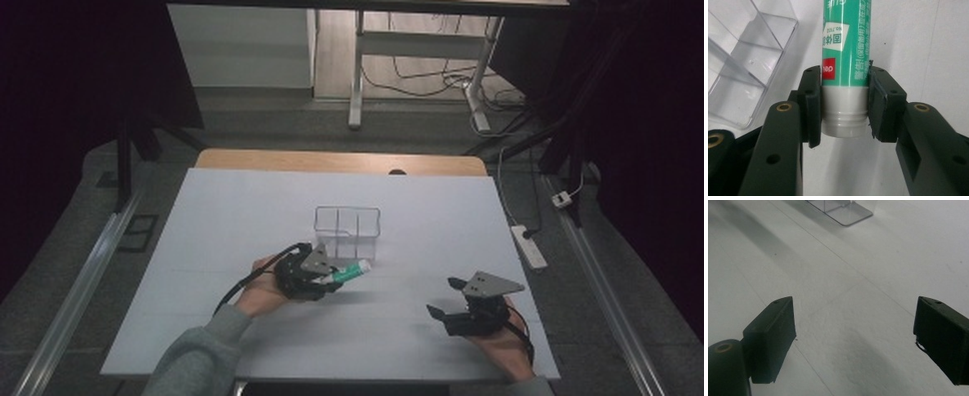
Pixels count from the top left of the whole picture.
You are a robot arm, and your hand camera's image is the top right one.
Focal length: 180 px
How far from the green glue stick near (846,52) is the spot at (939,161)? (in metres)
Approx. 0.053 metres.
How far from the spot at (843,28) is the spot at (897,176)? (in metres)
Approx. 0.110 metres.
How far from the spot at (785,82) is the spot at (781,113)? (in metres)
Approx. 0.109 metres.
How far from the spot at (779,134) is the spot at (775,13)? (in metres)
Approx. 0.186 metres.
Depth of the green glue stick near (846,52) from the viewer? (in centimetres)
Approx. 7.8 centimetres.
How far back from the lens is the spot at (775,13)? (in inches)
Approx. 7.7 inches.
